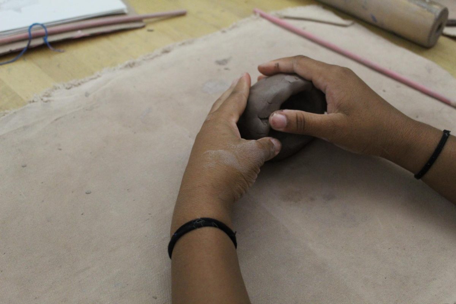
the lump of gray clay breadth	8.3 centimetres.
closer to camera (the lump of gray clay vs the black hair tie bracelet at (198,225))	The black hair tie bracelet.
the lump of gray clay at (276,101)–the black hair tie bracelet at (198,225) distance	16.6 centimetres.
